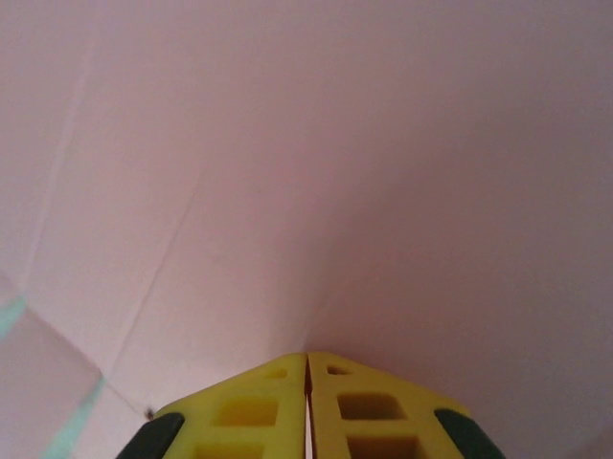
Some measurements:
Operator: If I drew a straight line from the card at pixel (x=335, y=172) to the point at (x=306, y=343), how long would it be? Measure in mm. No need to be exact.
Robot: 42 millimeters
Operator: Camera distance of the card at pixel (x=335, y=172)? Measure in mm. No need to be exact.
Robot: 80 millimeters
Operator: Depth reading at the point at (x=379, y=425)? Measure in mm. No need to be exact.
Robot: 59 millimeters
Operator: Tell me the distance between the point at (x=379, y=425) and the point at (x=295, y=220). Measure in mm. No need to be exact.
Robot: 44 millimeters
Operator: Could you estimate how far the point at (x=176, y=358) is from the camera? Measure in mm. No need to be exact.
Robot: 109 millimeters
Operator: Which is at less depth: the point at (x=100, y=158) or the point at (x=457, y=168)?
Robot: the point at (x=457, y=168)
Operator: Say how far the point at (x=457, y=168) is from the point at (x=348, y=348). Measure in mm. No need to be exact.
Robot: 47 millimeters
Operator: How far off is the point at (x=348, y=348) from whoever took this picture? Measure in mm. No need to be exact.
Robot: 89 millimeters
